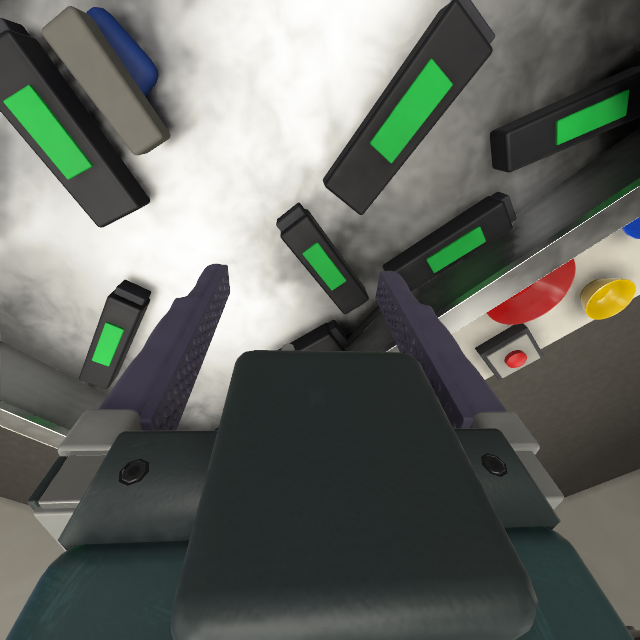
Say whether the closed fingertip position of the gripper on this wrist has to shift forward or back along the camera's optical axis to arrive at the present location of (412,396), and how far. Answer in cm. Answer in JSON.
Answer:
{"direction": "back", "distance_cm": 12.3}

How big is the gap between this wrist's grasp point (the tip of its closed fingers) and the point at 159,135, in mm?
374

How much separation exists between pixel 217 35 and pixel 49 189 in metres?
0.351

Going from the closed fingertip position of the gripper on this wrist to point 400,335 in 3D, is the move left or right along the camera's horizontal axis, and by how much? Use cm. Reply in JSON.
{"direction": "right", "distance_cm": 4.3}

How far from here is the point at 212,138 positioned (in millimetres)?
463

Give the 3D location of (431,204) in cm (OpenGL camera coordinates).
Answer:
(19.7, 20.4, -53.8)

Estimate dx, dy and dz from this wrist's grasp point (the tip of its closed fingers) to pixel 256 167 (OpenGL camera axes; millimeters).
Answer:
(-94, 224, -321)

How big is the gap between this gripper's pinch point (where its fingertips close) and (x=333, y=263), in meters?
0.371

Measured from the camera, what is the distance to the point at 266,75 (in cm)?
42.6

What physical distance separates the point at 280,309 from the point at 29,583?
9.915ft

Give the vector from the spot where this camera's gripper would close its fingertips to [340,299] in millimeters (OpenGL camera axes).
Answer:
(47, 18, -408)

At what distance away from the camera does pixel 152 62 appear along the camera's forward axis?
0.396m

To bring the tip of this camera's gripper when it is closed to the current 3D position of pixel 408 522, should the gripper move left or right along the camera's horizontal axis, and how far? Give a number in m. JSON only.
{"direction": "right", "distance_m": 0.017}

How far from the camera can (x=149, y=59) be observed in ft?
1.288

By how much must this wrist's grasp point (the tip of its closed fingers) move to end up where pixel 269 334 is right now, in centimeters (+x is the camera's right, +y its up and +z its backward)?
(-10.3, -5.3, -50.3)

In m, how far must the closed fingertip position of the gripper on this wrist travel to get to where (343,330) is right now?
0.515

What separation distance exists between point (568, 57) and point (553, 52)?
1.00 inches

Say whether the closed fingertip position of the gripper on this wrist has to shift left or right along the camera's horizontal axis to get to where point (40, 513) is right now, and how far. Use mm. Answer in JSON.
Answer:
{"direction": "left", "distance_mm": 44}

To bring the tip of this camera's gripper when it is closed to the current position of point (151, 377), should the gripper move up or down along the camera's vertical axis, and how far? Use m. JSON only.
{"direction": "down", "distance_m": 0.037}

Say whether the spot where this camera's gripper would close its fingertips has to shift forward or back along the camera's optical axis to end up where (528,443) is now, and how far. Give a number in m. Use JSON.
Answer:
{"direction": "back", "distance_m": 0.092}
